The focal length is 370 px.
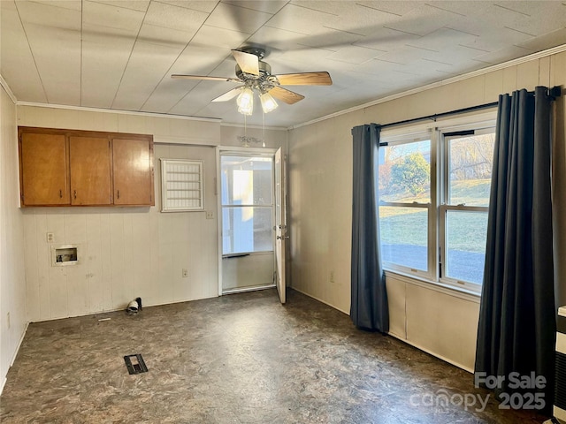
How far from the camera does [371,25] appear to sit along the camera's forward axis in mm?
2102

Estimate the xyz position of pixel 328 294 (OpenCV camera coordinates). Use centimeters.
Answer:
(61, 110, 488)

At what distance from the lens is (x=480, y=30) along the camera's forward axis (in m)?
2.17

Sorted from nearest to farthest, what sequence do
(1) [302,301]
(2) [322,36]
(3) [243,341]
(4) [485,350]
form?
(2) [322,36] → (4) [485,350] → (3) [243,341] → (1) [302,301]

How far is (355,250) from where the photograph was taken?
4023 mm

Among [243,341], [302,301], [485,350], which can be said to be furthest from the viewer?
[302,301]

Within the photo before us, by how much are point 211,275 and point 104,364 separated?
208 cm

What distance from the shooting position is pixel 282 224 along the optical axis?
4.84 m

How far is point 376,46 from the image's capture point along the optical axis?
7.96 feet

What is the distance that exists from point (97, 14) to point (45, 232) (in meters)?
3.10

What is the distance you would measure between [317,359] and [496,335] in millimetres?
1437

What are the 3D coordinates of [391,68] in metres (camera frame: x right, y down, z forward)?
(0.85, -1.13, 2.88)

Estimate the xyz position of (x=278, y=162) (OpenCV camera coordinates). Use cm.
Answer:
(-7, -67, 495)

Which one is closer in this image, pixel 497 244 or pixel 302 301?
pixel 497 244

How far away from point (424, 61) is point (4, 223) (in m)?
3.61

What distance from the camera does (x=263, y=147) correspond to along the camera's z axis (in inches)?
216

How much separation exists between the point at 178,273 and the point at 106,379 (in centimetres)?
207

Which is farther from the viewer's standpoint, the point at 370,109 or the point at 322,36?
the point at 370,109

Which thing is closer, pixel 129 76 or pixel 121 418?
pixel 121 418

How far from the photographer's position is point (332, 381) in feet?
9.46

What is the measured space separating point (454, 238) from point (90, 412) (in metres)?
3.13

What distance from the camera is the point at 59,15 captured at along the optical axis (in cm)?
197

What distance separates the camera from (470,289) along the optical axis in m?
3.06
